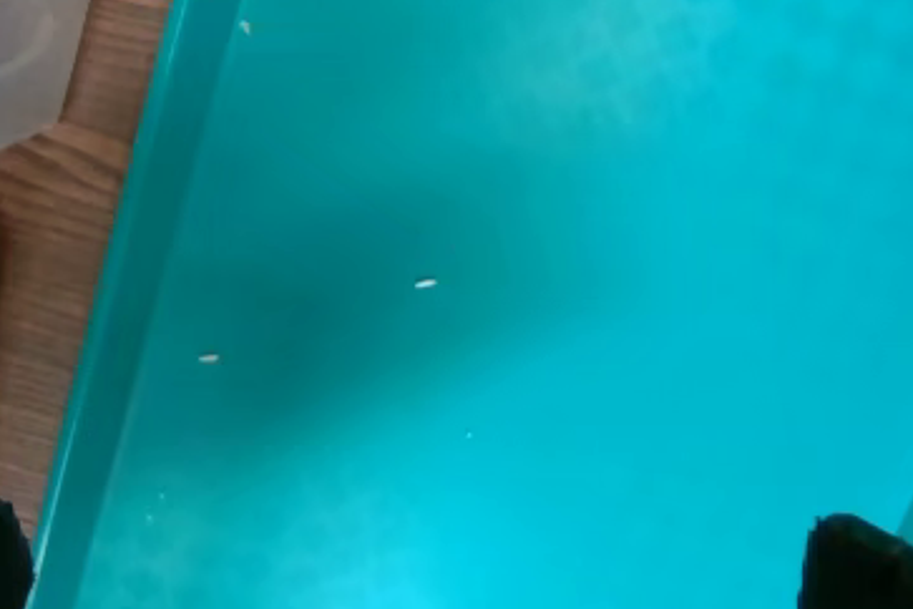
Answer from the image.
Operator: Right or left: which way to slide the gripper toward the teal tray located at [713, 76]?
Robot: right
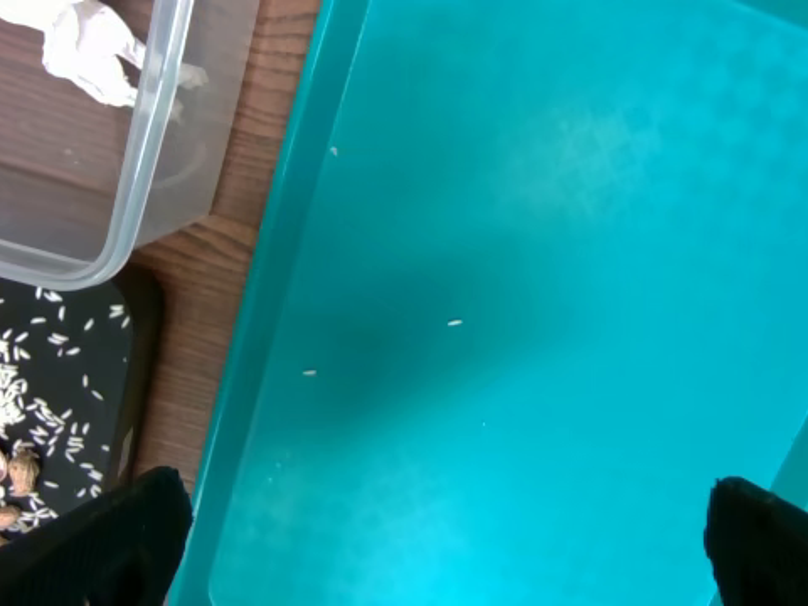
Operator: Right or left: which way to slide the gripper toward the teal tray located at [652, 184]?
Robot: right
